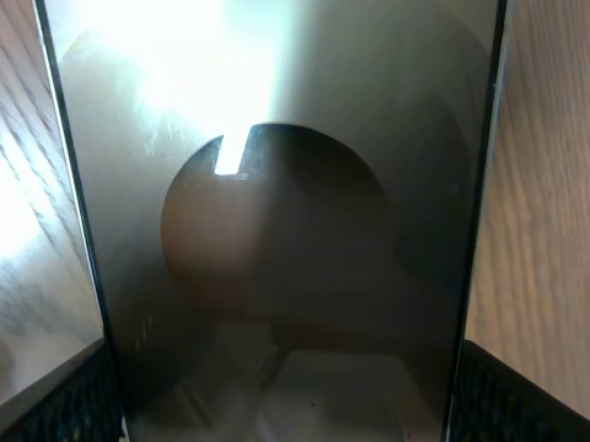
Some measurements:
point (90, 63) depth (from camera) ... 7.0 centimetres
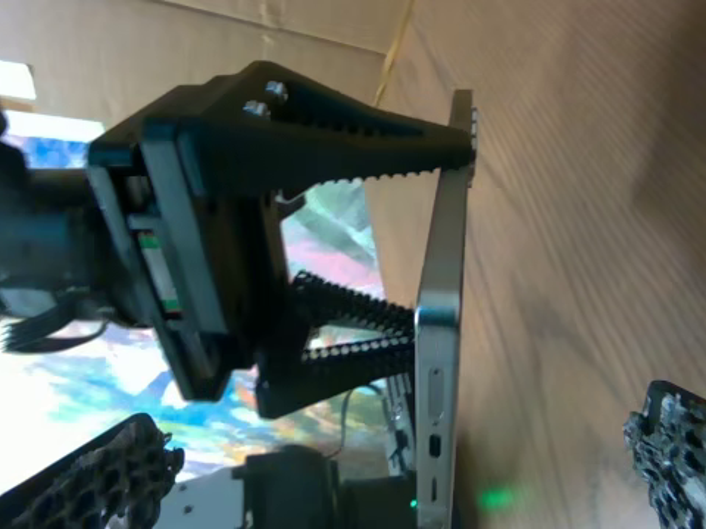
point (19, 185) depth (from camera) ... 16.0 centimetres
